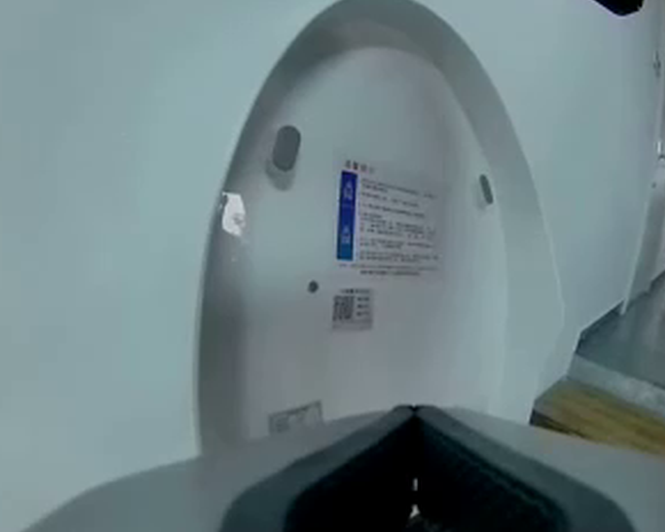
Distance from the spot at pixel <347, 271> to the spot at pixel <370, 202>? Measure in m. It's about 0.067 meters.
What's the range from the camera to the spot at pixel <528, 65>? Measure in m. It's roughly 0.499 meters from the lens.
how far is it the spot at pixel <654, 186> to the spot at pixel <170, 425>
Measure in m. About 2.457 meters, straight-line.
Tell me the distance between the spot at pixel <315, 51> and the spot at pixel <528, 65>. Measure in m. About 0.478 meters apart.
